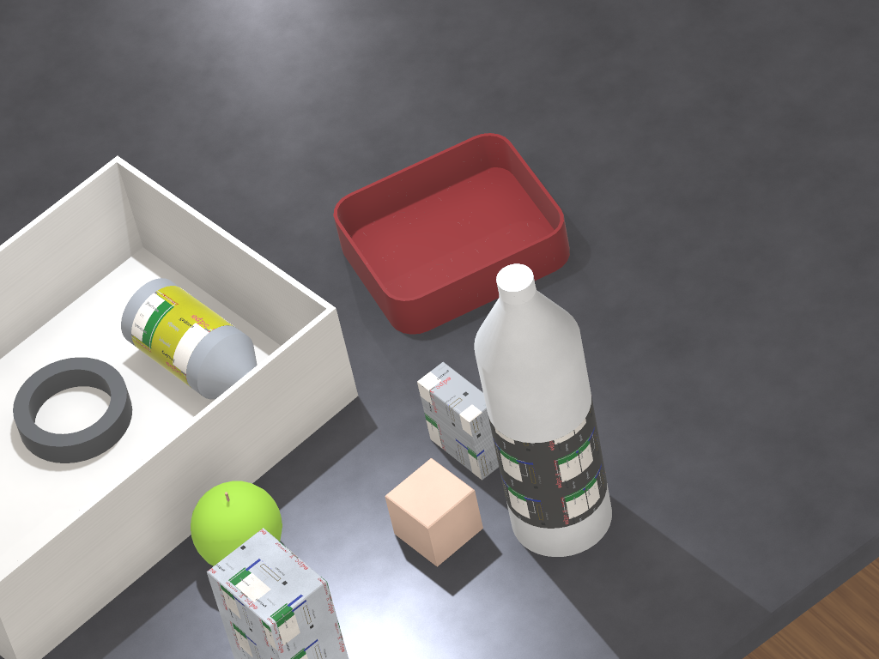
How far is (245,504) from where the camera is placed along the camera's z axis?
3.08 m

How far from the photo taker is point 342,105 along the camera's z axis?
3.48 m

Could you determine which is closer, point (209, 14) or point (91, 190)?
point (91, 190)

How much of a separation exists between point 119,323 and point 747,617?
0.69 metres

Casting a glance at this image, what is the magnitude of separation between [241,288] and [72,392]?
0.18 m

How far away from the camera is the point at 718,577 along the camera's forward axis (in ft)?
9.97

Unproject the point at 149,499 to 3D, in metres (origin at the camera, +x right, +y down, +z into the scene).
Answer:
(-0.249, 0.147, 3.088)

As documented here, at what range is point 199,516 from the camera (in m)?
3.08

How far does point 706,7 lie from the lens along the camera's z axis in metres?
3.50

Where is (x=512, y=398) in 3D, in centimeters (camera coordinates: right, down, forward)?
(6.0, 5.6, 292.5)

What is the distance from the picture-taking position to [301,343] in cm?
313.4

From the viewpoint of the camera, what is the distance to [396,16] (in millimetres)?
3553

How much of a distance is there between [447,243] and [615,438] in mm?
292

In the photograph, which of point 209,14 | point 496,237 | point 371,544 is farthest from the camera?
point 209,14

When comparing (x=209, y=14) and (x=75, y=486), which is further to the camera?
(x=209, y=14)

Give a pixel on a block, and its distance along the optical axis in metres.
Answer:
(433, 511), 3.060 metres

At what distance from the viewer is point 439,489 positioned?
10.090 feet

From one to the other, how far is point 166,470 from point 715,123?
0.66 m
